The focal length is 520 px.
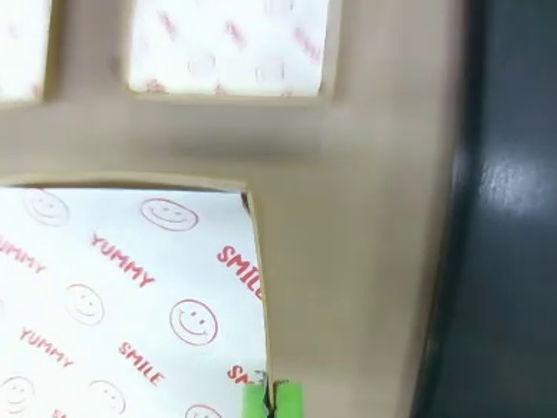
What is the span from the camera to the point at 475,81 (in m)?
0.30

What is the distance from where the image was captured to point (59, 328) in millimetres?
172

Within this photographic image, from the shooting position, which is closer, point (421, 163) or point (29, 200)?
point (29, 200)

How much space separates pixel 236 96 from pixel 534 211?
0.20 m

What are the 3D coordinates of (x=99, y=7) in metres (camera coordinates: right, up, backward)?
(-0.124, 0.146, -0.338)

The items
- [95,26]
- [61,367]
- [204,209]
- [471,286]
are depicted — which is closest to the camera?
[204,209]

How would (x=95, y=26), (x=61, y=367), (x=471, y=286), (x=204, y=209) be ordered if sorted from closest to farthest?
1. (x=204, y=209)
2. (x=61, y=367)
3. (x=471, y=286)
4. (x=95, y=26)

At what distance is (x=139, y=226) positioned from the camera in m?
0.15

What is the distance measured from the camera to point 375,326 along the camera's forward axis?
340 millimetres

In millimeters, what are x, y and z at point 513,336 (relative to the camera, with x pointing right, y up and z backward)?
(157, -81, -315)

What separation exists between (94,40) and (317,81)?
16.1 cm

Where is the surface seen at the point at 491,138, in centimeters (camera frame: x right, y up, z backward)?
(13.1, 4.6, -30.1)

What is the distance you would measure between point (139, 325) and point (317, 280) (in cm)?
19.1

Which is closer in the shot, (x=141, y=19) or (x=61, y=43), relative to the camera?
(x=141, y=19)

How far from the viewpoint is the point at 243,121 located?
33.4 centimetres

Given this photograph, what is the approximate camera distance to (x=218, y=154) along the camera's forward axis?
1.117 ft

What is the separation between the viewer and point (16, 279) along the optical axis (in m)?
0.17

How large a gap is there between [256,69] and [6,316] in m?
0.21

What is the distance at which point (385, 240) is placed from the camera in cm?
33.0

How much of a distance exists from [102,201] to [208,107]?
194 mm

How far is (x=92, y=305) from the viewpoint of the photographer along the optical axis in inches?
6.54

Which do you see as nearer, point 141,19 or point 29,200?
point 29,200

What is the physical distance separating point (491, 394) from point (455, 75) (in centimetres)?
21.4
